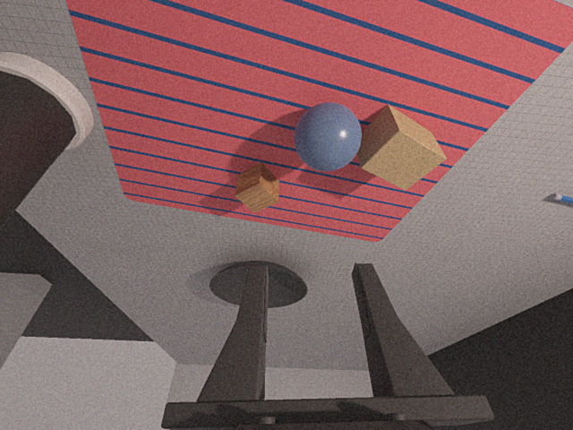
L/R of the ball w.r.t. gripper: Right
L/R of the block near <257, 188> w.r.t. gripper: Left
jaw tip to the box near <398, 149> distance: 18.1 centimeters
